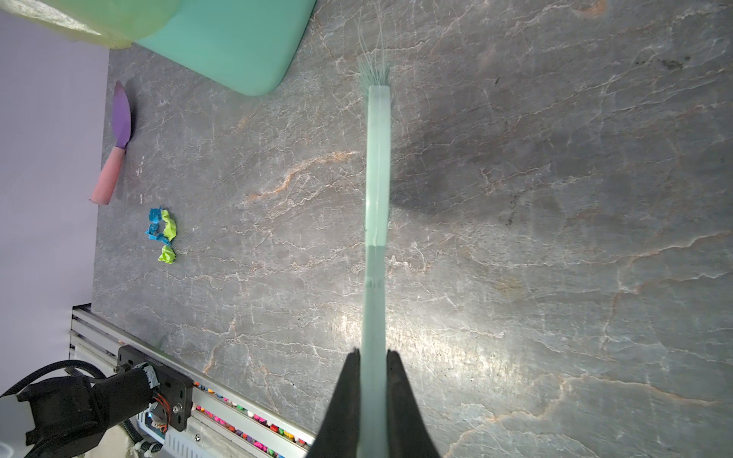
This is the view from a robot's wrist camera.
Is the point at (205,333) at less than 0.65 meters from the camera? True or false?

True

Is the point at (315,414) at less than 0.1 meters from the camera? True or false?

False

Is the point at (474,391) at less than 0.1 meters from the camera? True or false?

False

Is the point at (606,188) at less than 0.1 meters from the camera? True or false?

False

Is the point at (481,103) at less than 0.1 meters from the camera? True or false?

False

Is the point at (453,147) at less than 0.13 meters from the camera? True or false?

False

